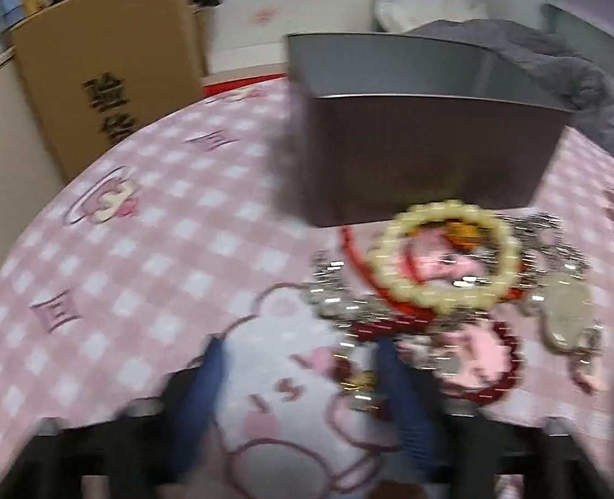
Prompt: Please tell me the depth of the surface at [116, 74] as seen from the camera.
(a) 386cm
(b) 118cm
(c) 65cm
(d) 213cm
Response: (c) 65cm

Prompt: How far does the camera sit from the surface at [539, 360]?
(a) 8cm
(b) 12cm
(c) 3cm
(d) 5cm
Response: (b) 12cm

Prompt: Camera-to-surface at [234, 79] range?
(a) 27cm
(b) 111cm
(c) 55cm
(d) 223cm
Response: (b) 111cm

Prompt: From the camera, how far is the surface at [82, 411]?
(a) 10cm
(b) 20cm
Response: (a) 10cm

